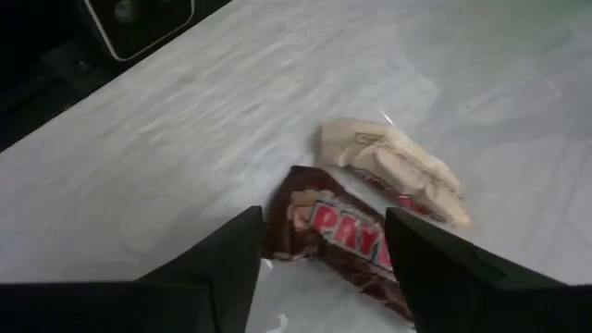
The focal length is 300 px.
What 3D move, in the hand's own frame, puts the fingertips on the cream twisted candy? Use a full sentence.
In gripper coordinates, the offset from the fingertips to the cream twisted candy is 0.03 m to the right, 0.01 m up and 0.03 m forward.
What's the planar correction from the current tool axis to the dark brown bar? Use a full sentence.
For the TCP to aim directly at the dark brown bar, the required in-plane correction is 0.01 m to the right and 0.01 m down.
